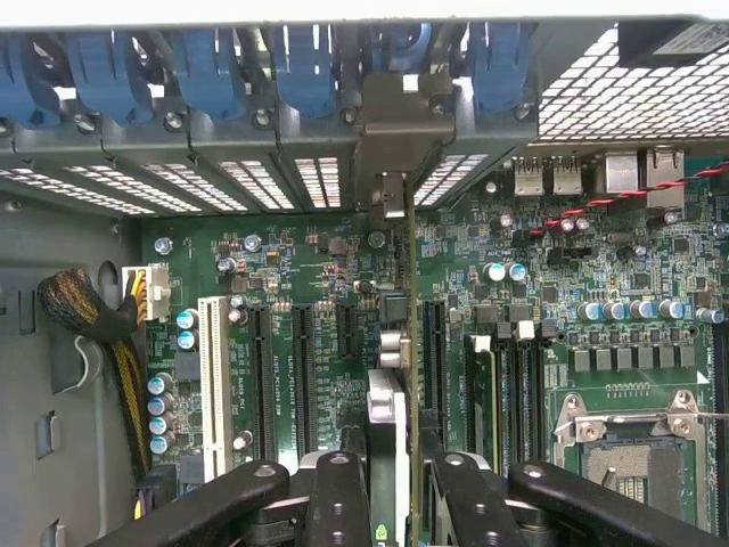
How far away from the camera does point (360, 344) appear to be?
21.4 cm

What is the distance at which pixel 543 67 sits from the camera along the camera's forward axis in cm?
11.6

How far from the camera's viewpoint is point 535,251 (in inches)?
8.55

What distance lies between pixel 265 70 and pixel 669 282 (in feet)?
0.71

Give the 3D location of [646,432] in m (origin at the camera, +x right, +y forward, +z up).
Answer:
(0.139, 0.217, -0.075)

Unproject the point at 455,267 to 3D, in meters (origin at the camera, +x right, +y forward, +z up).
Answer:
(0.044, 0.216, 0.006)

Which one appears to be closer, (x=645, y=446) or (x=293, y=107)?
(x=293, y=107)

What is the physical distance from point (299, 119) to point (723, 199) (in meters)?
0.23

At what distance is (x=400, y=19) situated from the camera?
66 mm

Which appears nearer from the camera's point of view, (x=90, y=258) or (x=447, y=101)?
(x=447, y=101)

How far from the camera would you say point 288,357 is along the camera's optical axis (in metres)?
0.21

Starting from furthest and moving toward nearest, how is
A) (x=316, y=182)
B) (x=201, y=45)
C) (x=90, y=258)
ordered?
(x=90, y=258) → (x=316, y=182) → (x=201, y=45)

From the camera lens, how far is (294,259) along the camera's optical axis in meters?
0.21

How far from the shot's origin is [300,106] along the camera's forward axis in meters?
0.10

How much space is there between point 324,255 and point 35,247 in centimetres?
11.2

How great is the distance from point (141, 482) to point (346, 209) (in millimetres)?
153

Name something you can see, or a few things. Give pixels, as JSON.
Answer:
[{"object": "gpu", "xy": [387, 416]}]

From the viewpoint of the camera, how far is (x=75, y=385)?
16.4 cm
